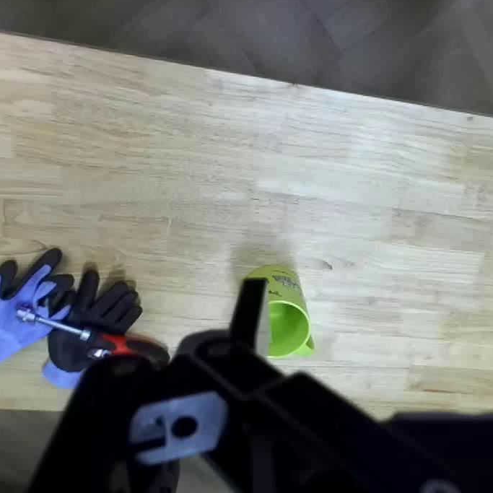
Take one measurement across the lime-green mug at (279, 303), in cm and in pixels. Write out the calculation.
Real span ~ 12.1 cm
Opposite edges: (269, 266), (293, 354)
Apparent span = sqrt((293 - 269)**2 + (354 - 266)**2) = 91 px
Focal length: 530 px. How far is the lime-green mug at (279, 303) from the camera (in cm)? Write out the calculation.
Distance from the camera = focal length * real span / apparent span = 530 * 12.1 / 91 = 70.5 cm
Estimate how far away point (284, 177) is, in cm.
67.5
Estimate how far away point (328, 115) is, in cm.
64.9
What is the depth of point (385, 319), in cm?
79.0
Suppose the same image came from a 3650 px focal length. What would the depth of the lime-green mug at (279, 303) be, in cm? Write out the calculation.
Distance from the camera = focal length * real span / apparent span = 3650 * 12.1 / 91 = 485.3 cm
